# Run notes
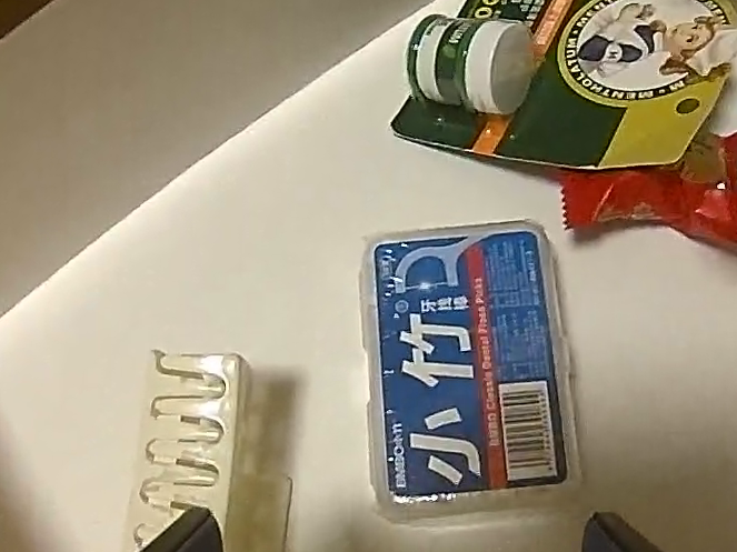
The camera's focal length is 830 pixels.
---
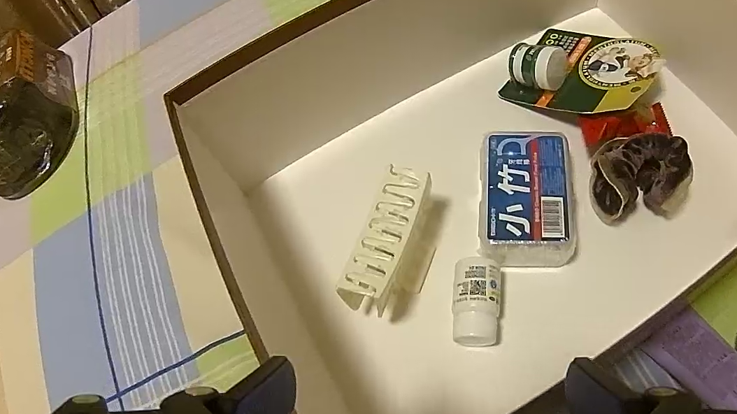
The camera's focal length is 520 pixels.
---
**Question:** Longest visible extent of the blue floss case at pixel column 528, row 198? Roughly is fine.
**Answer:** It comes to about 9cm.

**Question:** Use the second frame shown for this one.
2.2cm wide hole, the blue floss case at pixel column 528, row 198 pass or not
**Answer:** nope

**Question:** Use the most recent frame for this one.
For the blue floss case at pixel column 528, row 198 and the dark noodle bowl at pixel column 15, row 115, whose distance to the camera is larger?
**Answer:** The dark noodle bowl, it's more distant.

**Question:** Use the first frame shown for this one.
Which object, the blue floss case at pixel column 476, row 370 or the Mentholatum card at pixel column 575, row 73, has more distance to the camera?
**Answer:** I'd go with the Mentholatum card.

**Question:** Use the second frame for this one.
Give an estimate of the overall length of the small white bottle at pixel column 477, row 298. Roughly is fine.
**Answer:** Looks like 5cm.

